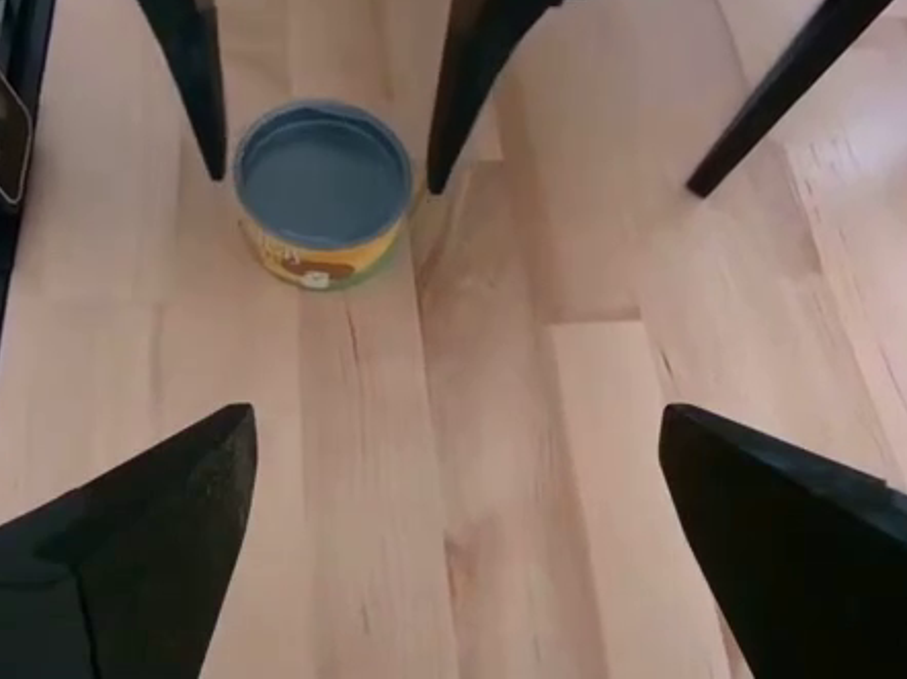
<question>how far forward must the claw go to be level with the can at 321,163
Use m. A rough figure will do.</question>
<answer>Approx. 0.15 m.</answer>
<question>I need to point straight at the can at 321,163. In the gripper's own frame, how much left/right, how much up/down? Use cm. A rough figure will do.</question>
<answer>It's 4 cm left and 2 cm up in the gripper's frame.</answer>
